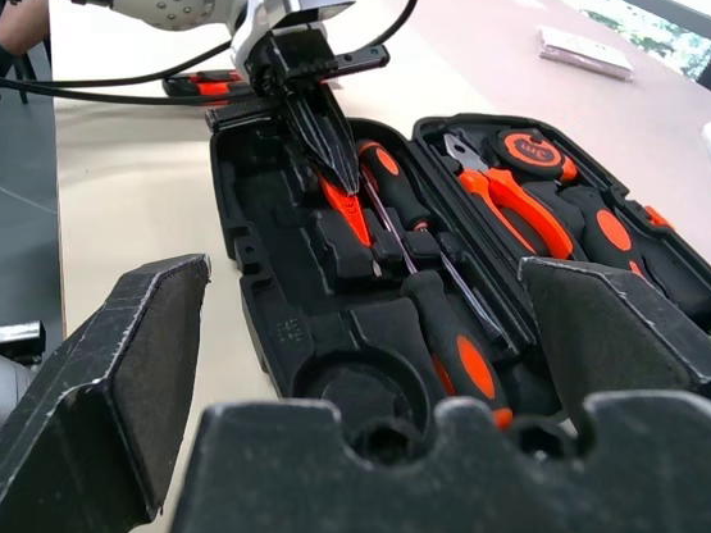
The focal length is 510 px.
Q1. Estimate the distance between the camera and the black-and-orange utility knife near 204,83. (in cm) Leave out the unit.
A1. 38.4

Q2. Checking: how far is the point at 347,395 from my camera right now? (in cm) Leave out the unit.
A2. 22.0

Q3. Given the point at 375,160 and the point at 639,82, return the one farther from the camera.
A3. point at 639,82

Q4. Please tell me the depth of the point at 548,470 as seen from the camera. (in cm) Leave out the unit.
A4. 4.6

Q5. Estimate depth: the point at 482,249. (in cm) Leave out the unit.
A5. 29.3

